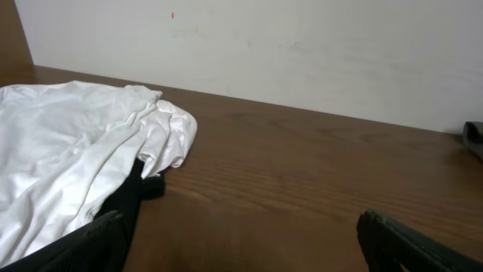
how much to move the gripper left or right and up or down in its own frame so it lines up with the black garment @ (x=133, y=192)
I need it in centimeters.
13.0 cm to the left; 11.4 cm down
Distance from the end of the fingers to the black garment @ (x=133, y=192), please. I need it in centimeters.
~23.6 cm
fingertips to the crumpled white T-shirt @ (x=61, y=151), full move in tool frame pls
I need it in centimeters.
23.1 cm to the left; 8.0 cm down; 19.7 cm forward
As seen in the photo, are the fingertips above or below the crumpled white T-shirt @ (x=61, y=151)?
below
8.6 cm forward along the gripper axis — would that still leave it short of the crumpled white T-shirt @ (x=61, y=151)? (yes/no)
yes
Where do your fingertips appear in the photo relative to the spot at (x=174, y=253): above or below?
above
